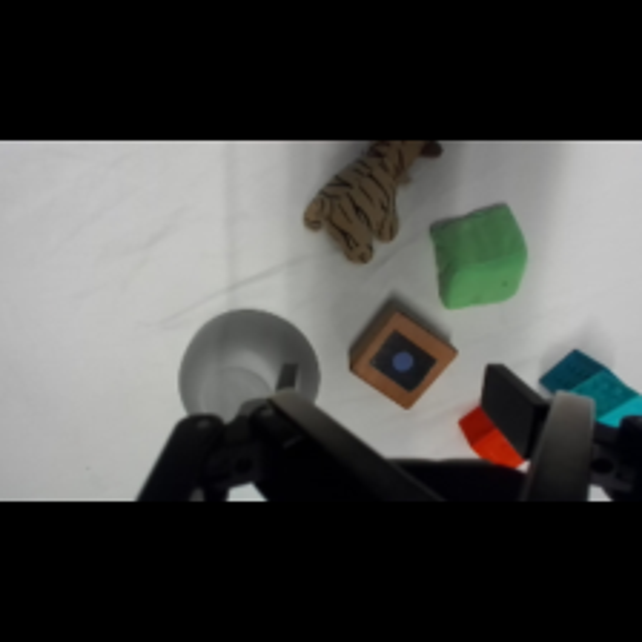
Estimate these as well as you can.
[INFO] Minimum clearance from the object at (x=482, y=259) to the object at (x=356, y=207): 1.4 inches
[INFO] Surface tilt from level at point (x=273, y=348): 35°
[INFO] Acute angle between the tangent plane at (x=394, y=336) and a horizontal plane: 1°
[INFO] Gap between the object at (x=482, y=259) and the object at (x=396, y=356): 1.3 inches
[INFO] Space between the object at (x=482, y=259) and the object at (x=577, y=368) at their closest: 4.7 inches
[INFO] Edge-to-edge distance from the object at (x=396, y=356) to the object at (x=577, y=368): 4.9 inches
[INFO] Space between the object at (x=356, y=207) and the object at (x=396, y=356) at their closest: 2.3 inches
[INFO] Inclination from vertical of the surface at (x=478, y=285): 58°
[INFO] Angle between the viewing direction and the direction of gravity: 15°
